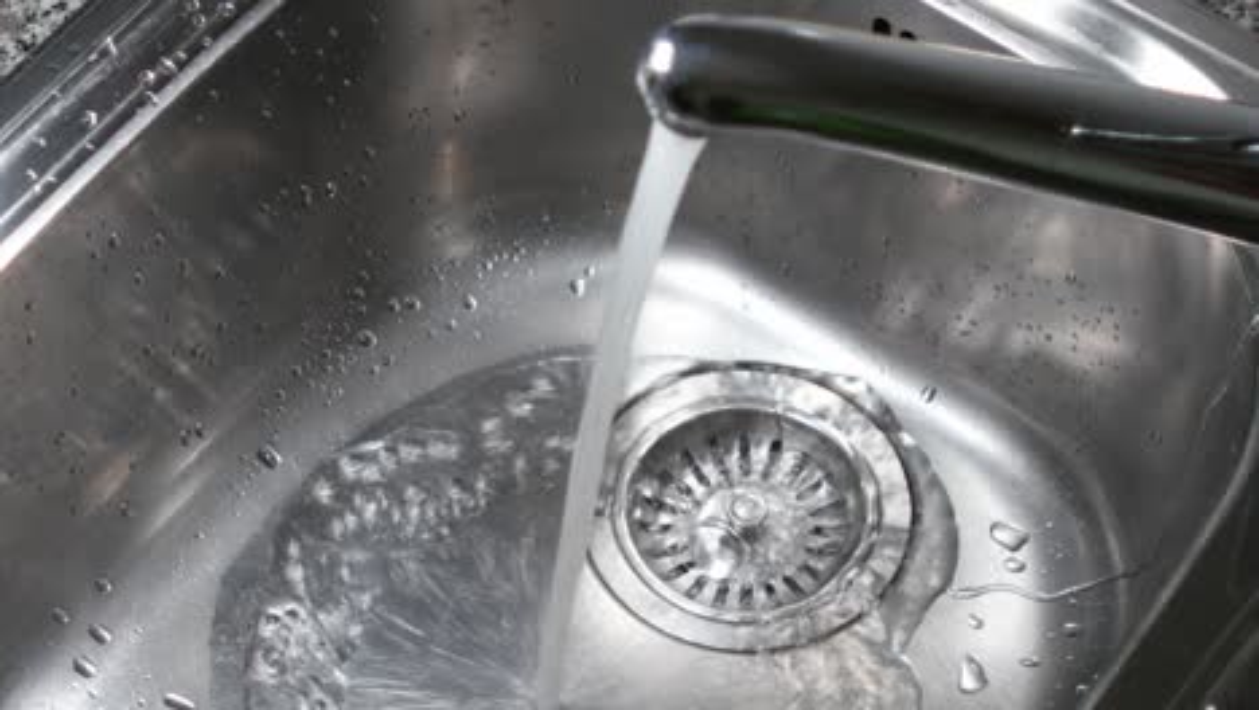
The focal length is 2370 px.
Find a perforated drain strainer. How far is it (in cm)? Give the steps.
Location: (751, 509)
Edges: (603, 512), (910, 509)
Size in pixels = √((910 - 603)² + (512 - 509)²) = 307 px
Actual size ≈ 11.0 cm
Distance = focal length × actual size / size in pixels = 2370 × 11.0 / 307 = 84.9 cm
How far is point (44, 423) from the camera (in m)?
0.789
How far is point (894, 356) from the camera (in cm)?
87.6
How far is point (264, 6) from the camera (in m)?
0.802
